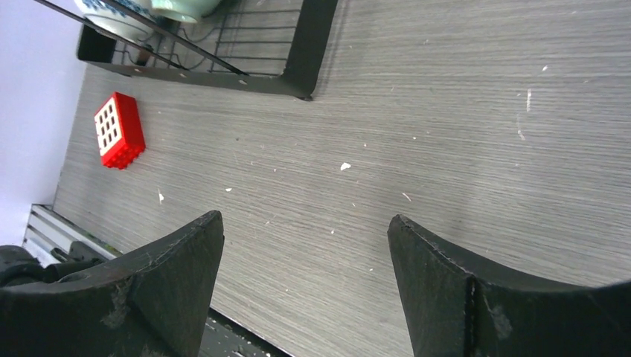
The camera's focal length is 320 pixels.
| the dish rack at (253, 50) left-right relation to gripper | Left |
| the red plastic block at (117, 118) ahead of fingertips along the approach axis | 29.0 centimeters |
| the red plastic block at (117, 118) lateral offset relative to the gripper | 28.0 centimeters to the left |
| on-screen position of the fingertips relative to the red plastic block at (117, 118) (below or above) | Below |
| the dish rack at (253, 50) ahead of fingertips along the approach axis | 28.4 centimeters |
